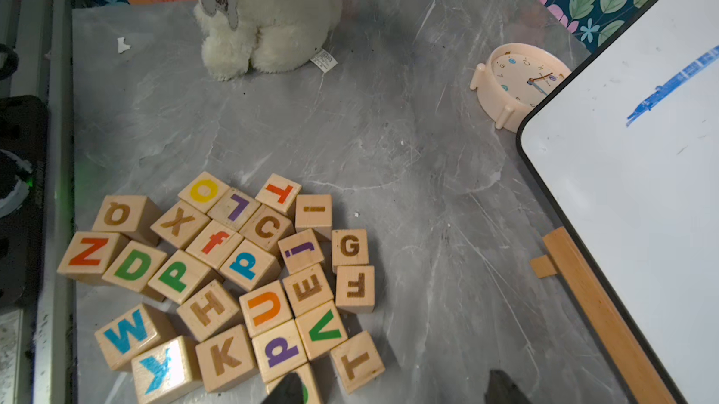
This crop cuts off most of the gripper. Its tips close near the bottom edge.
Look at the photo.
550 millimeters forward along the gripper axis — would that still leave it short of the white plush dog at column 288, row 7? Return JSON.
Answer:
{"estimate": false}
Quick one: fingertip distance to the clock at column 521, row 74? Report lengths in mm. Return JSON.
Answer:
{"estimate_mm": 413}
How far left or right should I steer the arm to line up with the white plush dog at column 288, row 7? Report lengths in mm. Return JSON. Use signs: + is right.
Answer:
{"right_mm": -103}
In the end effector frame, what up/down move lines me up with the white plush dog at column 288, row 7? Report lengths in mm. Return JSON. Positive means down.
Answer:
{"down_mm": -140}
